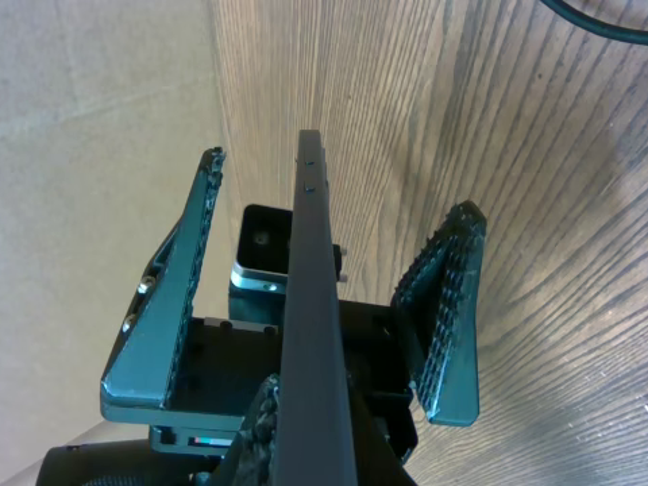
Question: The spot at (16,303) and the spot at (205,294): which of them is farther from the lens?
Answer: The spot at (205,294).

Question: The spot at (539,24) and the spot at (23,170): which of them is farther from the lens?
Answer: The spot at (23,170).

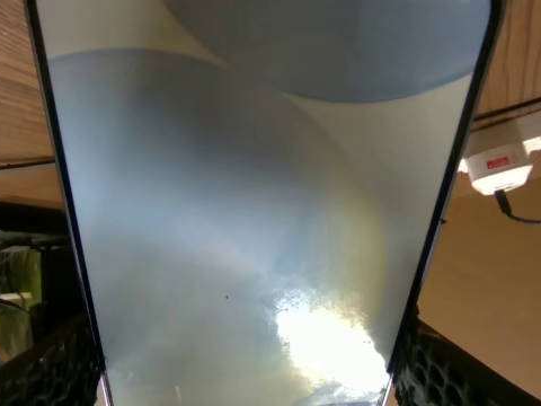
Question: The spot at (448,87) and the spot at (392,324): which of them is farther from the lens?
Answer: The spot at (392,324).

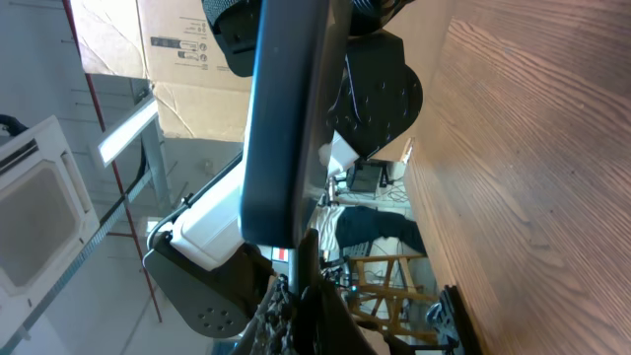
Question: The spot at (87,283) and the printed cardboard box @ (187,48): which of them is farther from the lens?
Answer: The spot at (87,283).

